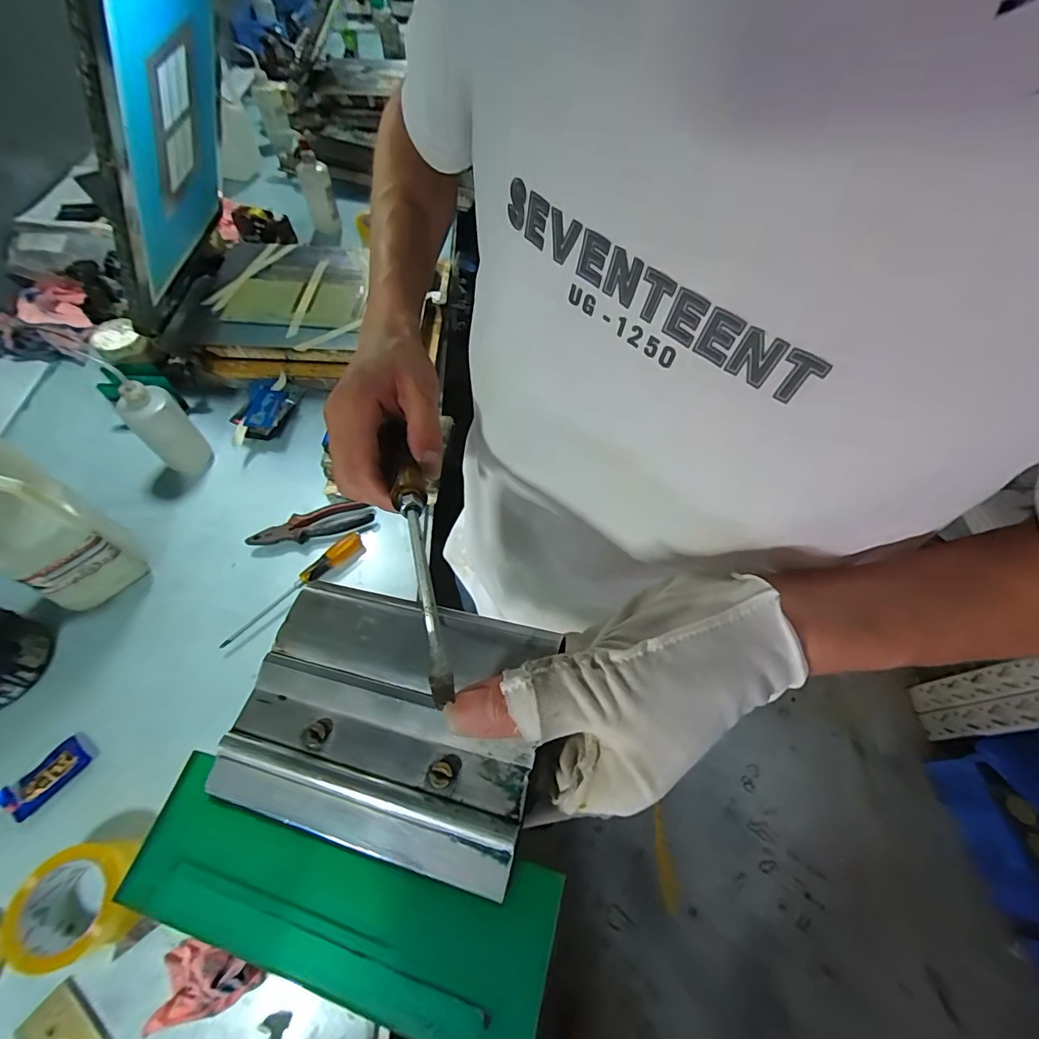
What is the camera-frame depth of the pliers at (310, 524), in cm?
75.9
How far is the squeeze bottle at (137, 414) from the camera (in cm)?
75.2
